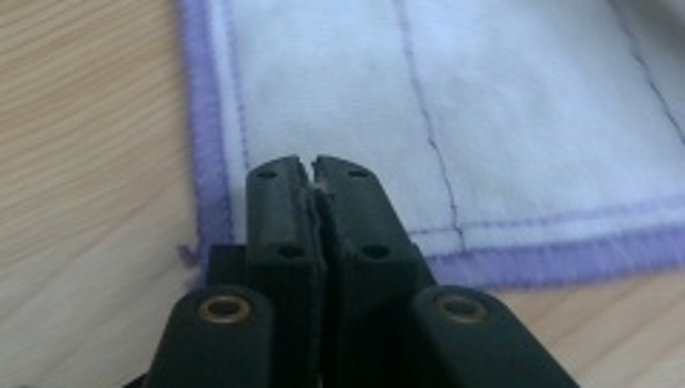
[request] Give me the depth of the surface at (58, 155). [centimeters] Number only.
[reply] 11.8
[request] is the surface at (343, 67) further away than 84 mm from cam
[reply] Yes.
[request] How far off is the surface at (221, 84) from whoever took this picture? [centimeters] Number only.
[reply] 12.8
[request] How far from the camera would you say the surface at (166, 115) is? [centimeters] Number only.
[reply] 12.4
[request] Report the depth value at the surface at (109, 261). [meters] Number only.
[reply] 0.110
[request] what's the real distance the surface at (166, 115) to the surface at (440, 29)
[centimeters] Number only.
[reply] 6.1
